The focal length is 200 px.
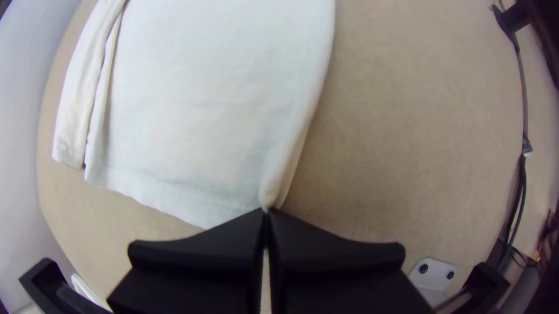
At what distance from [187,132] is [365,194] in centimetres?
11.7

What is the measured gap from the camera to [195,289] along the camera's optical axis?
0.04 meters

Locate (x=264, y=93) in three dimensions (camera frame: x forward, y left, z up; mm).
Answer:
(113, 1, 39)

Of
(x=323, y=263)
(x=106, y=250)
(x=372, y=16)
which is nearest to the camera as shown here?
(x=323, y=263)

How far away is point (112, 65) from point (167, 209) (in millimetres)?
156

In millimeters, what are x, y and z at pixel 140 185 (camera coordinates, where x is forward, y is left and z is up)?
(137, 99, -20)

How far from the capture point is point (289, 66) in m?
0.11

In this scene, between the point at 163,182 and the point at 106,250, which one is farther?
the point at 106,250

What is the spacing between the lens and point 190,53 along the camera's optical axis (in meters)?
0.12

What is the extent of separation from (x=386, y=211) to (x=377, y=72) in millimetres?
84

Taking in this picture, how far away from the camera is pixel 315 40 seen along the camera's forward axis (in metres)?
0.10

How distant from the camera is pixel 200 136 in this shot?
123mm

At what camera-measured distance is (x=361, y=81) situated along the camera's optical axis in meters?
0.10

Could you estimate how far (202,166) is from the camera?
124mm

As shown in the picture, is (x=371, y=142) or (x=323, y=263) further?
(x=371, y=142)

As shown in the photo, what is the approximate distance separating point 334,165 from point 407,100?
63mm

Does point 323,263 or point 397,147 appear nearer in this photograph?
point 323,263

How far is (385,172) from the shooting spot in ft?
0.33

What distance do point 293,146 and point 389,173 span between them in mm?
59

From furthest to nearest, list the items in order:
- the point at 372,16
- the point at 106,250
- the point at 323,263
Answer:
the point at 106,250, the point at 372,16, the point at 323,263

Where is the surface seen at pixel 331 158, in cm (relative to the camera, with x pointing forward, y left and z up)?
(10.8, -3.7, 0.1)

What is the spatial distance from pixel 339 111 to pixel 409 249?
0.336 feet

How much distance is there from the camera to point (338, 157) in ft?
0.35
